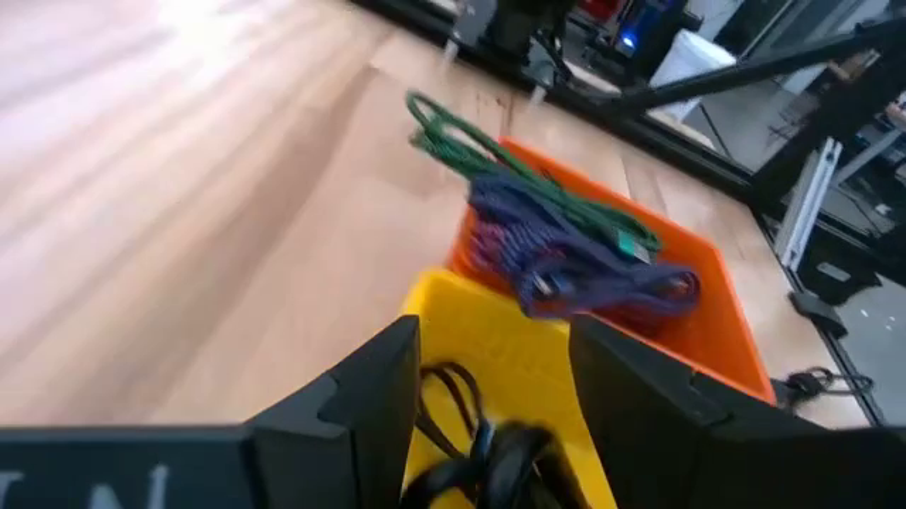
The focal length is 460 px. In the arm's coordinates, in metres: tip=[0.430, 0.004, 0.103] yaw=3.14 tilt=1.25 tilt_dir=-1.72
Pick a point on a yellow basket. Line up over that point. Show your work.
Yellow basket: pixel (507, 347)
Where the gripper would land: (370, 506)
Gap right in the image ≈ 0.031 m
Gap up in the image ≈ 0.042 m
Image right, in the arm's axes = (cos(yaw), sin(yaw)) = (cos(3.14), sin(3.14)) = (-1.000, 0.002)
Image up, in the arm's axes = (-sin(yaw), cos(yaw)) = (-0.002, -1.000)
Move = gap right × image right + gap up × image up = 0.031 × (-1.000, 0.002) + 0.042 × (-0.002, -1.000) = (-0.031, -0.042) m
New position = tip + move = (0.430, 0.004) + (-0.031, -0.042) = (0.399, -0.038) m
Length of the move = √((-0.031)² + (-0.042)²) = 0.052 m
Lined up before moving (within 0.02 m)? 0.052 ≥ 0.02, so no
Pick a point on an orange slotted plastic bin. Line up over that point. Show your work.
Orange slotted plastic bin: pixel (705, 338)
Where the gripper would land: (370, 506)
Gap right in the image ≈ 0.151 m
Gap up in the image ≈ 0.084 m
Image right, in the arm's axes = (cos(yaw), sin(yaw)) = (cos(3.14), sin(3.14)) = (-1.000, 0.002)
Image up, in the arm's axes = (-sin(yaw), cos(yaw)) = (-0.002, -1.000)
Move = gap right × image right + gap up × image up = 0.151 × (-1.000, 0.002) + 0.084 × (-0.002, -1.000) = (-0.151, -0.084) m
New position = tip + move = (0.430, 0.004) + (-0.151, -0.084) = (0.279, -0.080) m
Length of the move = √((-0.151)² + (-0.084)²) = 0.173 m
Lined up before moving (within 0.02 m)? 0.173 ≥ 0.02, so no
